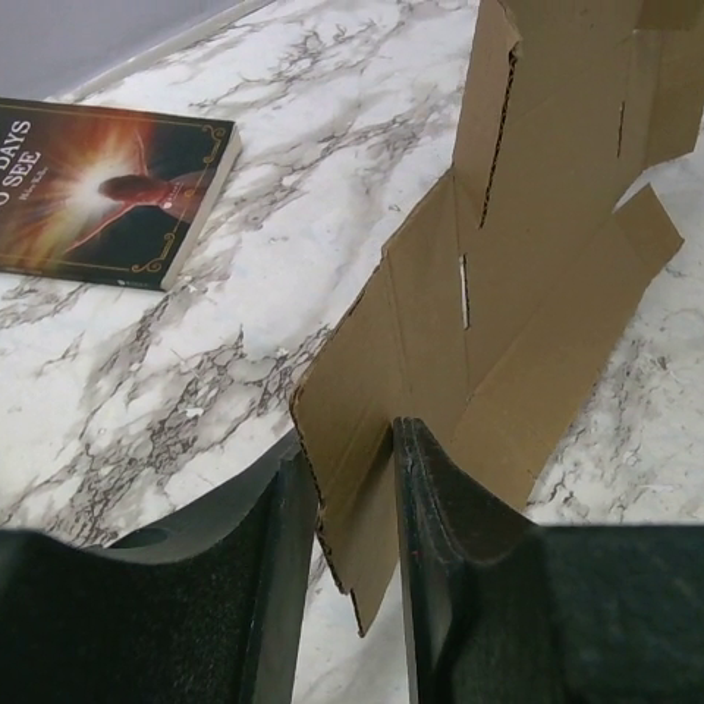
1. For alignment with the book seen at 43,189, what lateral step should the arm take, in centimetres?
22.0cm to the left
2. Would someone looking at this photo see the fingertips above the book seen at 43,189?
no
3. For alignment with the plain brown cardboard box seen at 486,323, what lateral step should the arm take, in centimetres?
4.6cm to the right
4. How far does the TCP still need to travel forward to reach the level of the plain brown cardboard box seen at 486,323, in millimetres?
69mm
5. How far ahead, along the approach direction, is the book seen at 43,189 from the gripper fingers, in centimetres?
25.3cm
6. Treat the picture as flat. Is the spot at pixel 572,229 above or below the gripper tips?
above
